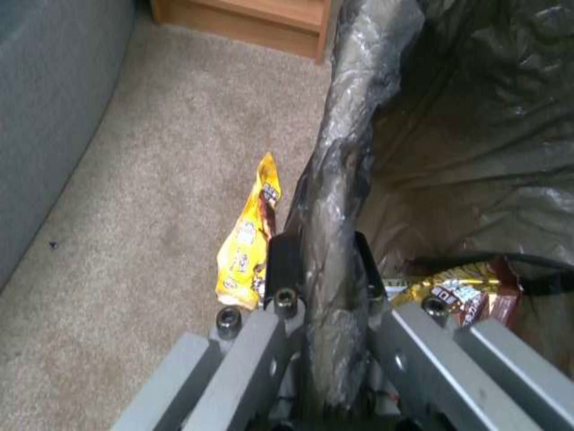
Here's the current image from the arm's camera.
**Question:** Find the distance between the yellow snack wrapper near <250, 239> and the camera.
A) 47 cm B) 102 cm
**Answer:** A

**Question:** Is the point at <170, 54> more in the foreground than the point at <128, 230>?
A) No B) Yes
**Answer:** A

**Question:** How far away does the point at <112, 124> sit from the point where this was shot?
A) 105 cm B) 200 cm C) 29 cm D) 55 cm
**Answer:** D

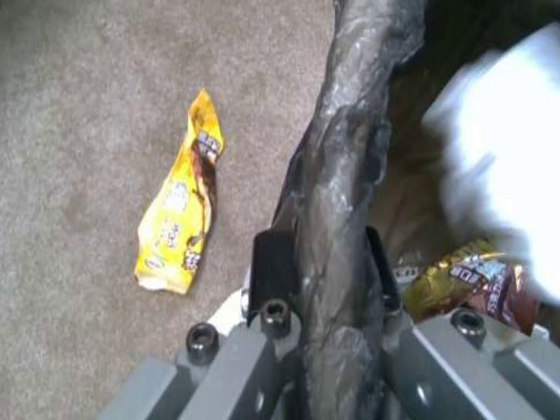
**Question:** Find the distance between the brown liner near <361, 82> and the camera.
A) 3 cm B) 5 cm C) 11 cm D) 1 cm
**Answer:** C

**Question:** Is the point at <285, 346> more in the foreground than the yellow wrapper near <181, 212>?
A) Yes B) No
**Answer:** A

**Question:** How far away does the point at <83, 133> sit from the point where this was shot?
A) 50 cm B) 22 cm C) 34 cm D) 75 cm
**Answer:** A

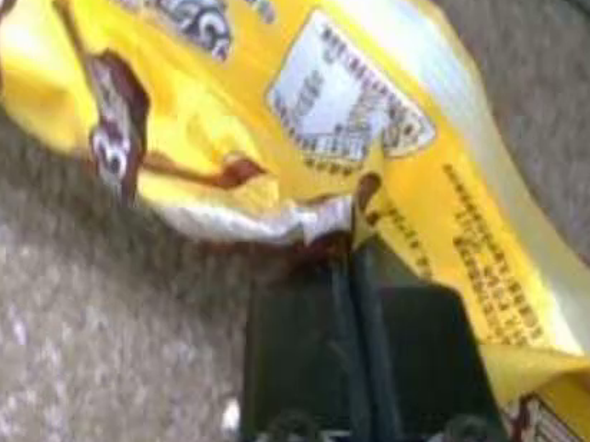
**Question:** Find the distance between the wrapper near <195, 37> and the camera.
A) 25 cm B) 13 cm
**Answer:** B

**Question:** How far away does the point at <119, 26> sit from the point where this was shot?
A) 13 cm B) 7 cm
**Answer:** A

